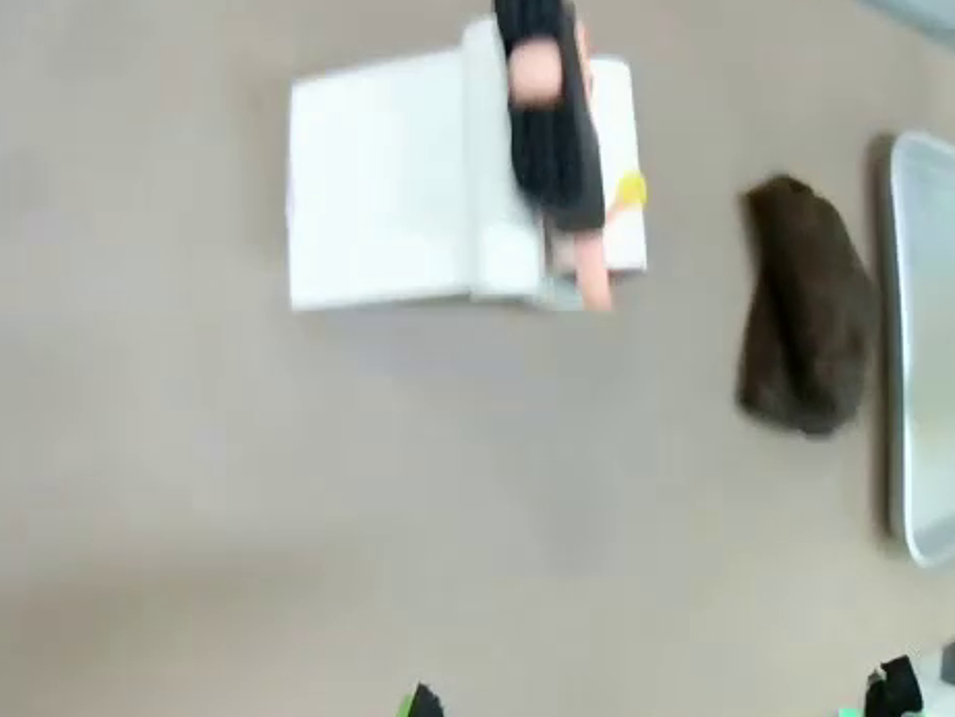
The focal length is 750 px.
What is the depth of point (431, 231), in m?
0.28
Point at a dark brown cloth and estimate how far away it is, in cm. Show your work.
Position in the image: (813, 320)
Edge pixels: (806, 431), (814, 193)
Size in pixels = sqrt((814 - 806)^2 + (431 - 193)^2) = 238 px
Real size: about 15.6 cm
Distance = focal length * real size / size in pixels = 750 * 15.6 / 238 = 49.2 cm
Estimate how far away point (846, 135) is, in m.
0.52
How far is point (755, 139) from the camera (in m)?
0.46
